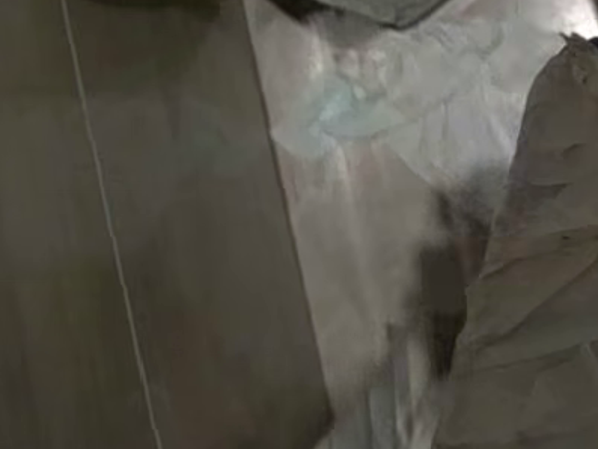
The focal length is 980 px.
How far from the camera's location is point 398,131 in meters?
0.748

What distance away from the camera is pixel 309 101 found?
0.767 m

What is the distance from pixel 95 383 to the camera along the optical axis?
49.8 centimetres

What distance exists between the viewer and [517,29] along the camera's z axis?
714mm

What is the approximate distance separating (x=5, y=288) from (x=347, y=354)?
1.228 feet

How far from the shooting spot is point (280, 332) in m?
0.724

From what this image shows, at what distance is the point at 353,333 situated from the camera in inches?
30.50

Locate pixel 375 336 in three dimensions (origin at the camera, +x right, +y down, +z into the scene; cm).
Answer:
(6.0, 8.6, 76.9)

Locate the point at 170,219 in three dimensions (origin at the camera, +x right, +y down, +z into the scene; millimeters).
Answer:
(-72, -4, 606)

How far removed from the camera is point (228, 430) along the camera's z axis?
0.618 metres

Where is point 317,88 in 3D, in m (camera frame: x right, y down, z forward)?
(0.014, -0.105, 0.765)

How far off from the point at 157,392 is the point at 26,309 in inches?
4.42

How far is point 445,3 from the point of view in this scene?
2.371 ft

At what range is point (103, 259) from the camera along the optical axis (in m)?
0.530
